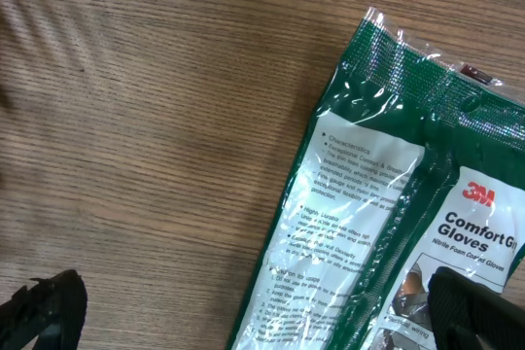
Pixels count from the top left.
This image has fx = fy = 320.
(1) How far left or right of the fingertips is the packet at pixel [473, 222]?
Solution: Right: 10.4 centimeters
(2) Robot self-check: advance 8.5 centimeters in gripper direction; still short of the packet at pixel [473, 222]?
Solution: No
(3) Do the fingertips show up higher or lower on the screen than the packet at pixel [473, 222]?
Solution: Lower
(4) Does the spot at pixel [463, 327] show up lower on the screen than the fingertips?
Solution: Yes
